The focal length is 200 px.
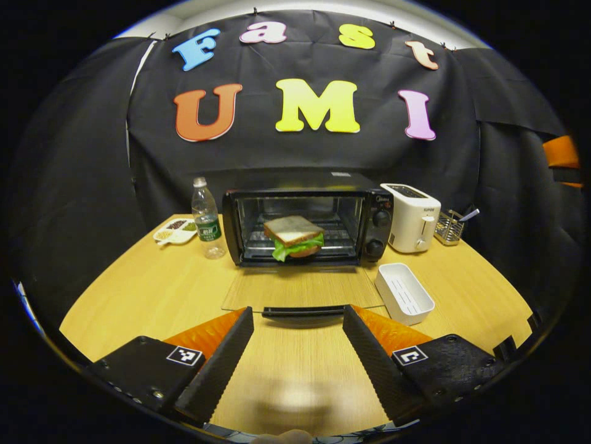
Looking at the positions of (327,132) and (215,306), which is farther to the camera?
(327,132)

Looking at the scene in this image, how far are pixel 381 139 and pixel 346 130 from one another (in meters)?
0.150

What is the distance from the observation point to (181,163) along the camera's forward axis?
26.92 inches

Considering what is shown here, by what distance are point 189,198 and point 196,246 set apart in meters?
0.365

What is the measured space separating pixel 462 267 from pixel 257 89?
954 millimetres

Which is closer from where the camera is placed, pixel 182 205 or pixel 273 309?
pixel 273 309

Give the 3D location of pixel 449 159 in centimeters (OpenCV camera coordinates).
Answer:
(70.6, -33.7, 65.9)

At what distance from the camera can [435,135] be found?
0.646 metres

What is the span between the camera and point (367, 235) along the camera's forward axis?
0.369m

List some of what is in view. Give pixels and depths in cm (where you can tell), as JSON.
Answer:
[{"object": "divided dish", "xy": [175, 229], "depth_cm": 54.9}, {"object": "white tray", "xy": [404, 301]}, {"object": "black electric oven", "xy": [303, 225], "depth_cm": 42.0}, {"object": "water bottle", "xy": [206, 217]}, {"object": "wire basket", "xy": [452, 226]}, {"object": "white toaster", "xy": [413, 216], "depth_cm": 39.6}]

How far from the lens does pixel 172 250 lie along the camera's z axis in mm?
471

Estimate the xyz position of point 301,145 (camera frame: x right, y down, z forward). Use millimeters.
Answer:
(20, -329, 692)

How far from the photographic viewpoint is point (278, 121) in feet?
2.143

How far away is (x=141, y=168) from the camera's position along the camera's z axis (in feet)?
2.136

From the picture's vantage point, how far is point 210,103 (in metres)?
0.597

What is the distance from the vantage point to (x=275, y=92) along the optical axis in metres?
0.602

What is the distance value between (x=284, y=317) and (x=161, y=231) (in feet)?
1.695

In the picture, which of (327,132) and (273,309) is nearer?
(273,309)
